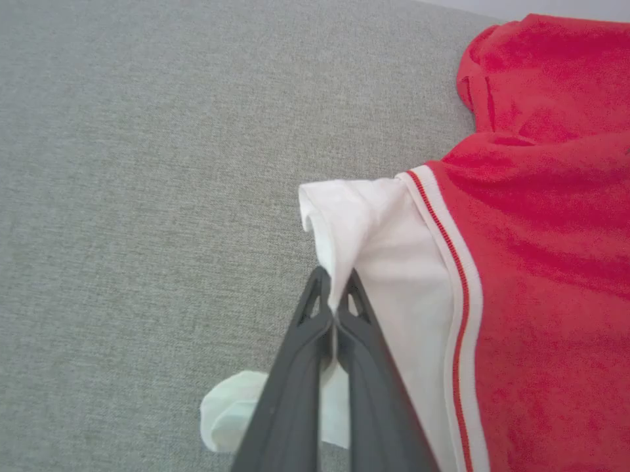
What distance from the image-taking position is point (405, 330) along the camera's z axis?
0.423 ft

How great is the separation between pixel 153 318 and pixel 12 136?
145mm

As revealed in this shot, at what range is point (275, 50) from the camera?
0.784 ft

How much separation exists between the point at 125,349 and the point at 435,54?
285 mm

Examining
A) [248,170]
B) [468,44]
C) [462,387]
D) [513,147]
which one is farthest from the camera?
[468,44]

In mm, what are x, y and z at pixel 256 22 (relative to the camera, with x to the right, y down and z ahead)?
(-48, -174, 261)

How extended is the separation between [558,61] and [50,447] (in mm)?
351

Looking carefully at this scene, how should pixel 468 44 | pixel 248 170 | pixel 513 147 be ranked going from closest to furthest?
pixel 513 147, pixel 248 170, pixel 468 44

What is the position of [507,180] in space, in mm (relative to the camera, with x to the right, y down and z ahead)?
(96, -27, 152)

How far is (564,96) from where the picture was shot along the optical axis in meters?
0.190

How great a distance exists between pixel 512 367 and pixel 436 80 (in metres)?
0.198

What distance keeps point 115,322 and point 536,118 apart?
25.0 centimetres

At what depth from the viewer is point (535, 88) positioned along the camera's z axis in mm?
197

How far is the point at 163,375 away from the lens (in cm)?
14.2

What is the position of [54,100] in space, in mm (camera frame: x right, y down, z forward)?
(-161, -84, 206)

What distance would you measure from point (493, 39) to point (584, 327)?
207 millimetres

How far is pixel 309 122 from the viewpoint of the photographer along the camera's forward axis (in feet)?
0.654

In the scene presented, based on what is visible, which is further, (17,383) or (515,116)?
(515,116)

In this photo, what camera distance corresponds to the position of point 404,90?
0.220 m

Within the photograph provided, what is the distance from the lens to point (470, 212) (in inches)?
6.02

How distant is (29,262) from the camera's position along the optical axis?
15.9 centimetres

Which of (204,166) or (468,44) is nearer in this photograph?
(204,166)

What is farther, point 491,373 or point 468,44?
point 468,44
